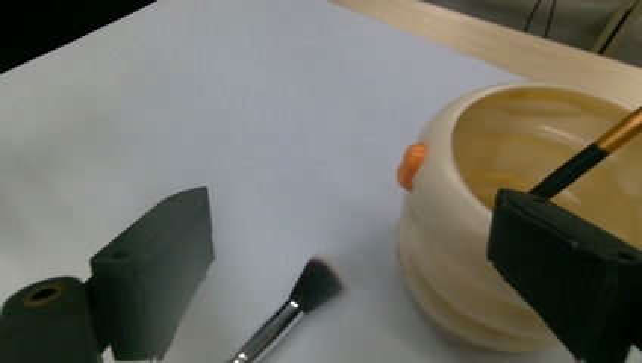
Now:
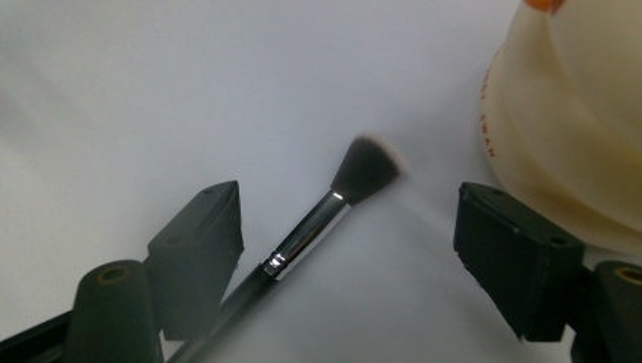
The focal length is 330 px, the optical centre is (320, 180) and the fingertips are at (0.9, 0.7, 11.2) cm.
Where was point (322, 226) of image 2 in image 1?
[280, 329]
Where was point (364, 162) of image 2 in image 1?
[316, 276]
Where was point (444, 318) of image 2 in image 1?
out of view
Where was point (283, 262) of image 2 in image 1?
[247, 360]
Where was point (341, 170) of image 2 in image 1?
[298, 284]
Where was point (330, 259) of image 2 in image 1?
[285, 361]
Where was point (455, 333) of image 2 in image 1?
out of view
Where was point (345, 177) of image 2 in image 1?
[301, 289]
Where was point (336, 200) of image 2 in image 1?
[293, 308]
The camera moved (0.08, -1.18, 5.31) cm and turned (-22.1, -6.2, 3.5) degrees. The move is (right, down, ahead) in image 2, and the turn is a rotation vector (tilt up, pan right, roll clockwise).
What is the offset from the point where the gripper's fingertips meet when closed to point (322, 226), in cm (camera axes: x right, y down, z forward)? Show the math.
In image 1: (280, 329)
Lens distortion: small
With the camera's turn undone = (280, 329) rotated by (22.1, 6.2, -3.5) degrees = (323, 193)
Disparity in y = 193 - 226 = -33 px
Pixels from centre = 193 - 180 = 13 px
Depth = (focal length * move down - pixels from centre * move ahead) / disparity = (330 * (-1.18) - 13 * 5.31) / (-33) = (-389.4 - 69.03) / (-33) = -458.43 / (-33) = 13.9 cm
Right of the camera = (x - centre x) * depth / focal length = (322 - 320) * 13.9 / 330 = 0.1 cm
Down from the camera = (y - centre y) * depth / focal length = (226 - 180) * 13.9 / 330 = 1.9 cm
From the fingertips = (right, down, depth) - fingertips = (0.1, 1.9, 13.9) - (0.9, 0.7, 11.2) = (-0.8, 1.2, 2.7) cm
Between the fingers? no
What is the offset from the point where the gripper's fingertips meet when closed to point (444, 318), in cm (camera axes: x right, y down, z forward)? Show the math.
In image 1: out of view, so can't triangulate
Depth: about 13.4 cm
Right of the camera = (x - centre x) * depth / focal length = (444 - 320) * 13.4 / 330 = 5.0 cm
Down from the camera = (y - centre y) * depth / focal length = (318 - 180) * 13.4 / 330 = 5.6 cm
From the fingertips = (right, down, depth) - fingertips = (5.0, 5.6, 13.4) - (0.9, 0.7, 11.2) = (4.1, 4.9, 2.2) cm
Between the fingers? no
